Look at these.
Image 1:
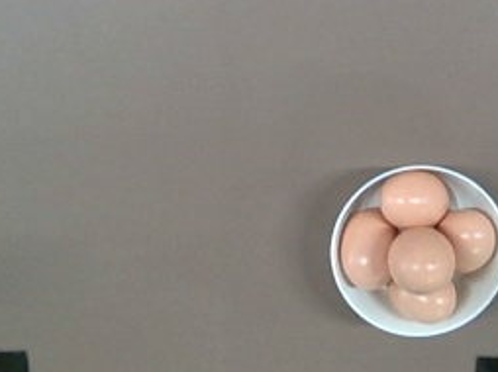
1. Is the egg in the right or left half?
Right
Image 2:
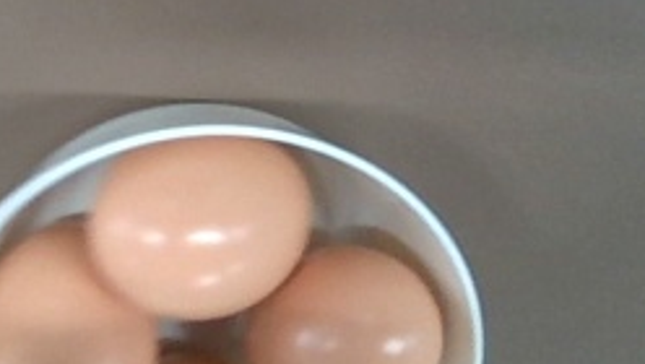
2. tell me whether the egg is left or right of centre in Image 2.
Left
